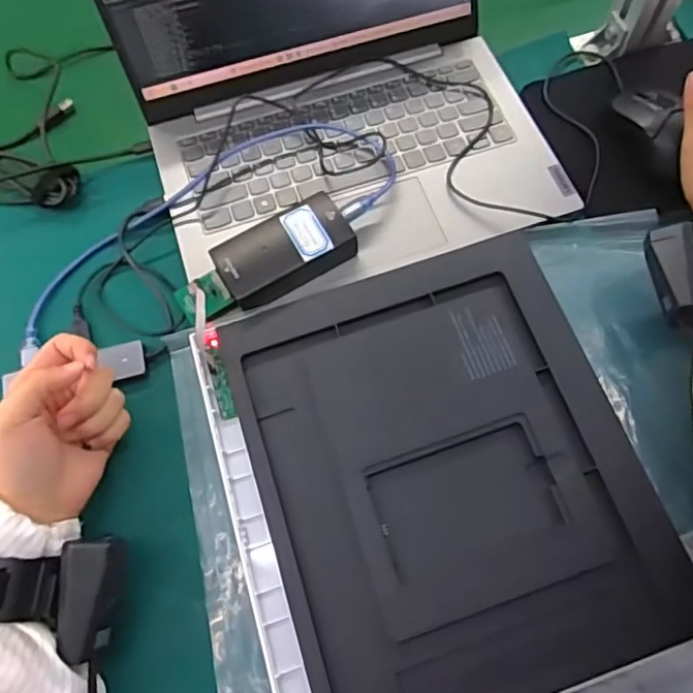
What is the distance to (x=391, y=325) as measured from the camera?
426 millimetres

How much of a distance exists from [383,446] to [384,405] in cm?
2.8

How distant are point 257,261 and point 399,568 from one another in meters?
0.241

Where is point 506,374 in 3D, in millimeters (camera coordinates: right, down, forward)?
(115, 20, 411)

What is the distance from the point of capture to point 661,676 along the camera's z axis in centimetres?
49.1

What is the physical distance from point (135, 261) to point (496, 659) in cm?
39.4

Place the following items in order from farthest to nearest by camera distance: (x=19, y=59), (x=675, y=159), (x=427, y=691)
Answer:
(x=19, y=59), (x=675, y=159), (x=427, y=691)

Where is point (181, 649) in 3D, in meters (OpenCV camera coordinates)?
(-0.106, 0.196, 0.380)

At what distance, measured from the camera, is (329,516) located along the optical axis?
0.388 metres

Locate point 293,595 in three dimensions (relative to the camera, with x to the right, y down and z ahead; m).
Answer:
(-0.033, 0.157, 0.368)

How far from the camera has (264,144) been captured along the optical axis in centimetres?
52.2

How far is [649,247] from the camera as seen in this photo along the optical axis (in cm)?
42.1

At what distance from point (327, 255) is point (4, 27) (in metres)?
0.621

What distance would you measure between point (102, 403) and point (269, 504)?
129mm

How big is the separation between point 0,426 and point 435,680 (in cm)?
30.0

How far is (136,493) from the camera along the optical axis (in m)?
0.419

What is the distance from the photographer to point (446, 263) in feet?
1.507

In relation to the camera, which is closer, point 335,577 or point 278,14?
point 335,577

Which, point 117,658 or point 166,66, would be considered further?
point 166,66

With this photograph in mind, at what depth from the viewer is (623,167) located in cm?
54.1

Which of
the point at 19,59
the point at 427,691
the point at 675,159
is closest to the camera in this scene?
the point at 427,691

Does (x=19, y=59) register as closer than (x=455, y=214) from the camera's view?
No

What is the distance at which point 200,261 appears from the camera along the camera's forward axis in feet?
1.556
